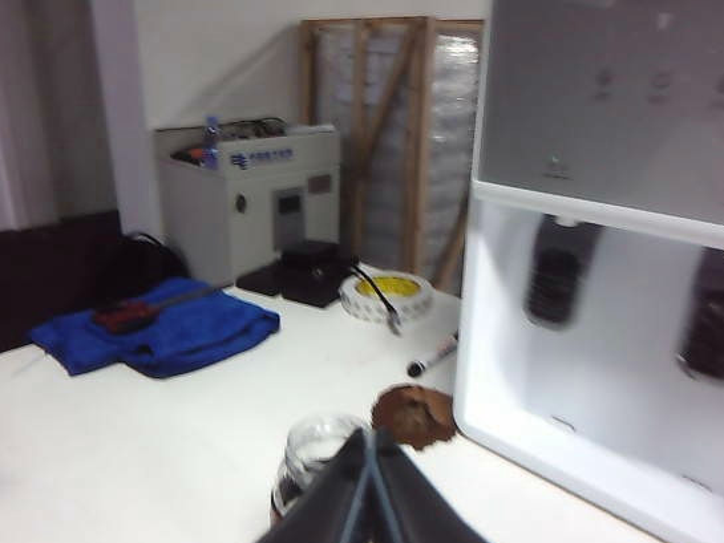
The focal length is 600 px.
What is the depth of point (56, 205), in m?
3.58
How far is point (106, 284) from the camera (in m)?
2.20
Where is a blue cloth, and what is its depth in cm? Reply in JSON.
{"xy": [195, 333], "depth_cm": 62.9}
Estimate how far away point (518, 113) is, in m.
0.38
